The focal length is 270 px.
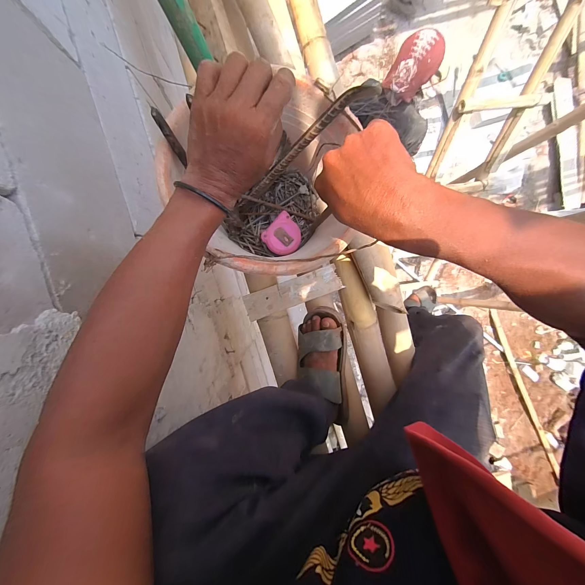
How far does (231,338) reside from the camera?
0.82 meters

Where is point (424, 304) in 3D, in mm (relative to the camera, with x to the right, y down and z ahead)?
(513, 48, 1033)

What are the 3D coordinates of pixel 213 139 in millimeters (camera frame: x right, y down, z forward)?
(-70, -135, 234)

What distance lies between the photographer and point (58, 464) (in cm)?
15.2

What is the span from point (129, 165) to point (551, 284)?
63.1cm

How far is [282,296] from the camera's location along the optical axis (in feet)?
1.75

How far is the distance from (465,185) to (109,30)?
1.87m

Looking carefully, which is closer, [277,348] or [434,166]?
[277,348]

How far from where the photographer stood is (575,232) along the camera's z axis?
18.9cm

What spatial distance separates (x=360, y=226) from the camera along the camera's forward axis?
22.9cm

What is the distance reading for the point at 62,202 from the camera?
0.31 metres

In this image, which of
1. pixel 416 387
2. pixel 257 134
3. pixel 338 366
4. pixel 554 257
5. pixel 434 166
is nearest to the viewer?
pixel 554 257

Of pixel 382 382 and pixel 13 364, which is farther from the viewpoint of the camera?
pixel 382 382

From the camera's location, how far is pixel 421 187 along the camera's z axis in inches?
7.72

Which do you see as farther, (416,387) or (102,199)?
(416,387)

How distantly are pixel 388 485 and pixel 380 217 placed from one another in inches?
10.94

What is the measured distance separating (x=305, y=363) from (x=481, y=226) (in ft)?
1.30

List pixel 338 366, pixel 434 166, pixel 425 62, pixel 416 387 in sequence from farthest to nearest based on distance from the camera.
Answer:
pixel 434 166, pixel 425 62, pixel 338 366, pixel 416 387

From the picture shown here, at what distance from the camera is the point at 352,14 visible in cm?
195.4

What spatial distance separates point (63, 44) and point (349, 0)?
7.617 feet

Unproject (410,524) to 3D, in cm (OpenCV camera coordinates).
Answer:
(12.5, 24.6, 28.0)

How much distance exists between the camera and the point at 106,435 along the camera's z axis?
0.17m

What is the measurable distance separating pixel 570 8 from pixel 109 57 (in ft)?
5.99
